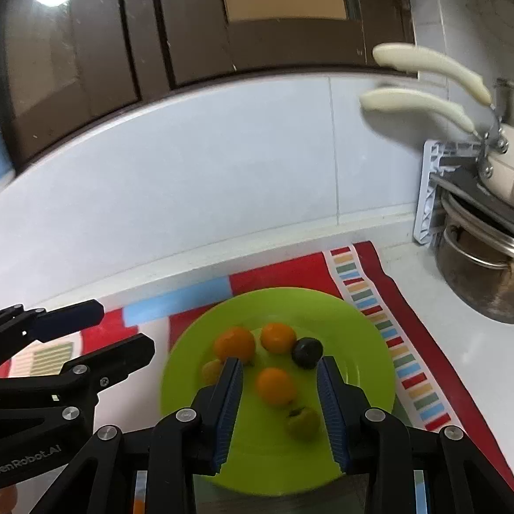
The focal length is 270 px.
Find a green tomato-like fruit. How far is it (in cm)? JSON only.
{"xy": [303, 420], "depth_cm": 18.8}
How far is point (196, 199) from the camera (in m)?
0.29
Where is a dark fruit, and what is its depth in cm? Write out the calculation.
Pixel: (308, 350)
Endpoints: (299, 366), (314, 338)
Size in pixels = √((314 - 299)² + (366 - 338)²) = 32 px
Physical size ≈ 2.9 cm
Depth = focal length × physical size / size in pixels = 270 × 2.9 / 32 = 24.5 cm
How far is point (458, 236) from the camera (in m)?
0.25
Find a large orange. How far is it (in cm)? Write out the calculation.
Pixel: (237, 343)
Endpoints: (214, 343), (255, 346)
Size in pixels = √((255 - 214)² + (346 - 343)²) = 41 px
Physical size ≈ 4.0 cm
Depth = focal length × physical size / size in pixels = 270 × 4.0 / 41 = 26.3 cm
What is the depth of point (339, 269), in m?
0.34
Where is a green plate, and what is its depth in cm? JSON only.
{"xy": [267, 461], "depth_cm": 18.1}
